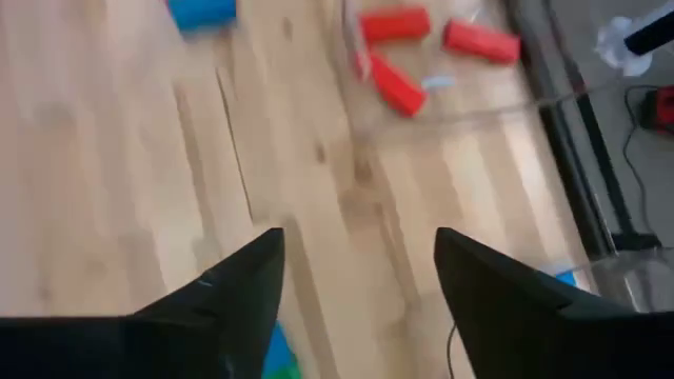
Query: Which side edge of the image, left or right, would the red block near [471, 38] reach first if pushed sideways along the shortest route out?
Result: Right.
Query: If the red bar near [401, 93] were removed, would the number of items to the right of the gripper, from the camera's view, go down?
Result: Yes.
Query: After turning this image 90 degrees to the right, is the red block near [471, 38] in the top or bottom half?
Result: Bottom.
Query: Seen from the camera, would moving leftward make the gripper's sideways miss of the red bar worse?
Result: Yes.
